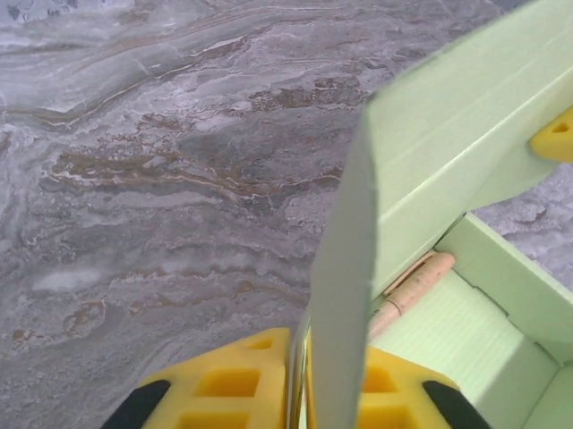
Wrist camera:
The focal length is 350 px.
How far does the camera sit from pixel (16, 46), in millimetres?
Somewhere near 294 mm.

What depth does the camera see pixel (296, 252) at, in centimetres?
I'd say 23.2 cm.

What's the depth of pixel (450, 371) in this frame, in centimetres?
The depth is 19.9 cm.

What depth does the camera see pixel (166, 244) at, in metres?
It's 0.218 m away.

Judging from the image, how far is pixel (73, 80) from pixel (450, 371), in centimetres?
That's roughly 34.5 cm.

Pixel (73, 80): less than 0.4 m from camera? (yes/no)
yes

